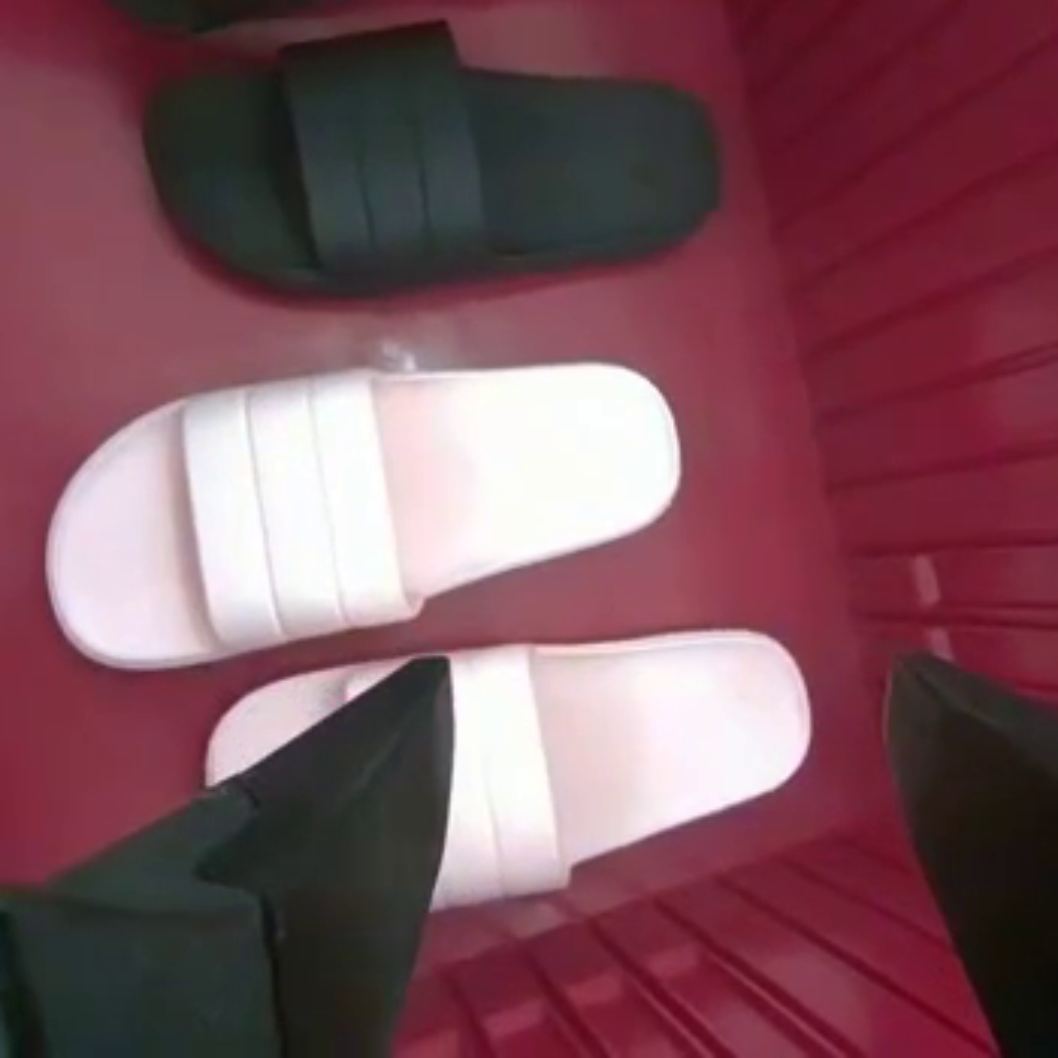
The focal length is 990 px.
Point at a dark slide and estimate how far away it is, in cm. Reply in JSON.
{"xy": [373, 170], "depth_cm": 38.1}
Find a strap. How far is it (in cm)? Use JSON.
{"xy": [373, 86], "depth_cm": 38.4}
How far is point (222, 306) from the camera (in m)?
0.407
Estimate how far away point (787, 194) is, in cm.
46.8
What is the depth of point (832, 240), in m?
0.444
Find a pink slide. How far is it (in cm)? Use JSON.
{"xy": [291, 503], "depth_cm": 35.3}
